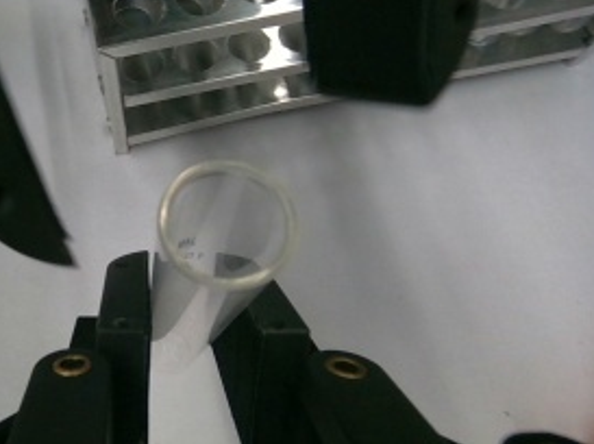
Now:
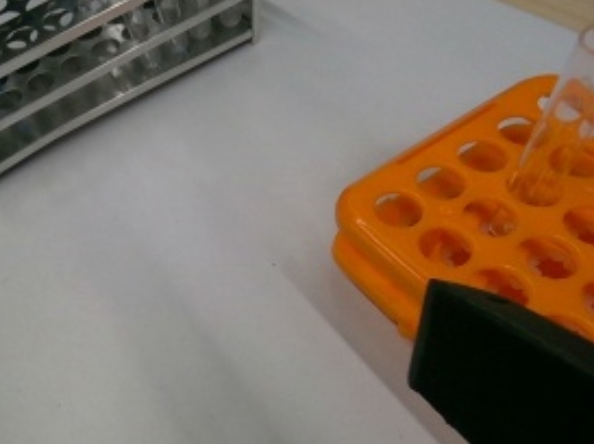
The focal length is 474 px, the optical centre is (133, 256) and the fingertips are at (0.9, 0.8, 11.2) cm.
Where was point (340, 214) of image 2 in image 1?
out of view
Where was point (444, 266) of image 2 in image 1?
out of view
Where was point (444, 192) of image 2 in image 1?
out of view
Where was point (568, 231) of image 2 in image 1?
out of view
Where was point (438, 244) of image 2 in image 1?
out of view
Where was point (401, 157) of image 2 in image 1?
out of view
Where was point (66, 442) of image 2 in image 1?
out of view
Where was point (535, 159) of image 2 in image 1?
out of view
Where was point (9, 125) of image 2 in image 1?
[242, 83]
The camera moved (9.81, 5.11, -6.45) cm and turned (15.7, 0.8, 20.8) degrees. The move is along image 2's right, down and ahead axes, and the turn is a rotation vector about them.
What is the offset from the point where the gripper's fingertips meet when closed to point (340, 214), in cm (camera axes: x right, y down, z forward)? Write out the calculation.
Match in image 1: out of view, so can't triangulate
Depth ~ 19.7 cm
Right of the camera = (x - centre x) * depth / focal length = (340 - 133) * 19.7 / 474 = 8.6 cm
Down from the camera = (y - centre y) * depth / focal length = (214 - 256) * 19.7 / 474 = -1.7 cm
From the fingertips = (right, down, depth) - fingertips = (8.6, -1.7, 19.7) - (0.9, 0.8, 11.2) = (7.7, -2.5, 8.5) cm
Between the fingers? no
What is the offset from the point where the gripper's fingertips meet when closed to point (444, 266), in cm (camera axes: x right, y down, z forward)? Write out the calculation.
Match in image 1: out of view, so can't triangulate
Depth ~ 17.2 cm
Right of the camera = (x - centre x) * depth / focal length = (444 - 133) * 17.2 / 474 = 11.3 cm
Down from the camera = (y - centre y) * depth / focal length = (266 - 256) * 17.2 / 474 = 0.4 cm
From the fingertips = (right, down, depth) - fingertips = (11.3, 0.4, 17.2) - (0.9, 0.8, 11.2) = (10.4, -0.4, 6.0) cm
Between the fingers? no
